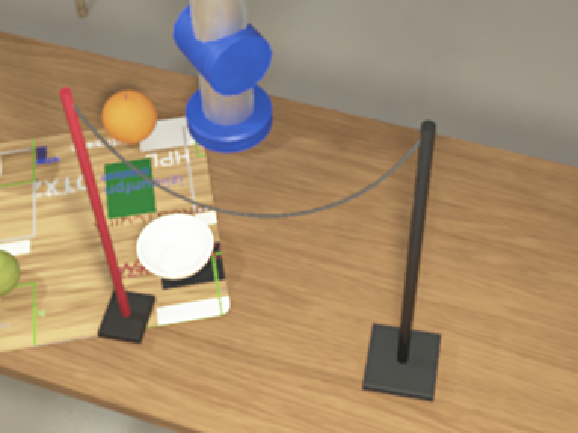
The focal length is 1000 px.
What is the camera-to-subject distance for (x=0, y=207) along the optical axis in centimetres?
145.0

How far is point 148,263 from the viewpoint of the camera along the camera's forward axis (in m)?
1.361

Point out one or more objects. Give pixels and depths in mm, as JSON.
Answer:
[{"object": "bowl", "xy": [175, 246], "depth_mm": 1393}]

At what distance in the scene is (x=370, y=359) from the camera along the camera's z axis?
1264 millimetres

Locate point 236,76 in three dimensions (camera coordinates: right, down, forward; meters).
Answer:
(-0.074, -0.197, 1.389)

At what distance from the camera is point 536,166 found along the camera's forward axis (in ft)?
4.827

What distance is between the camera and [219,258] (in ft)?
4.538

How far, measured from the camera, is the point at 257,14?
2919mm

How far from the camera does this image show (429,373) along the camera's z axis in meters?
1.250

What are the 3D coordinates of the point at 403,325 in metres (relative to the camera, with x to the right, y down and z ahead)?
(0.136, 0.128, 1.190)

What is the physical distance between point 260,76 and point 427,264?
35.6 cm

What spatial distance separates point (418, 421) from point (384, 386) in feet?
0.190

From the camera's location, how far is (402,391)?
4.059 ft
